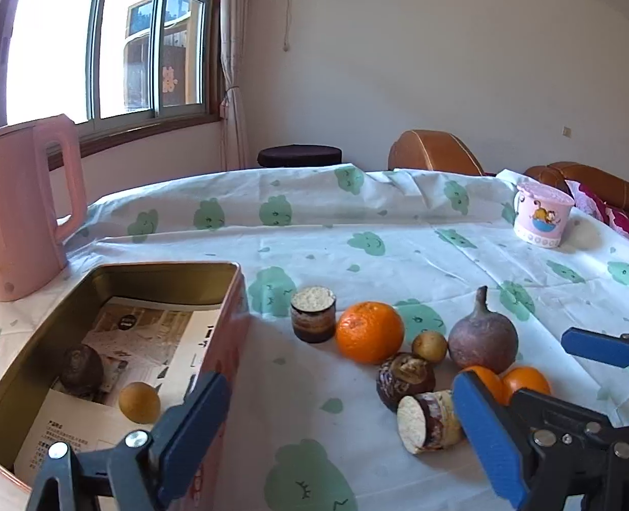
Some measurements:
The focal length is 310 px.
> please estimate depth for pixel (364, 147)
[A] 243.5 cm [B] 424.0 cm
A
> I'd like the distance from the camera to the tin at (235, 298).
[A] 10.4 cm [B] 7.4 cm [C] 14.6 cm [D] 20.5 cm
D
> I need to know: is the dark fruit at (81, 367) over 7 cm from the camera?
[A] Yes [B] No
A
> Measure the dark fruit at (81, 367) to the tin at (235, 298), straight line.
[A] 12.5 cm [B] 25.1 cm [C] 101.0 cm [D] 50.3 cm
A
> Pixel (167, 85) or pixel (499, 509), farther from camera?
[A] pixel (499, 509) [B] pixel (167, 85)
B
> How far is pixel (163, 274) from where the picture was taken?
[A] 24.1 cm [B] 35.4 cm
A
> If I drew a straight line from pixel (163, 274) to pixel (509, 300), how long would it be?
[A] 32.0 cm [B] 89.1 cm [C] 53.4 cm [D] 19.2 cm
A
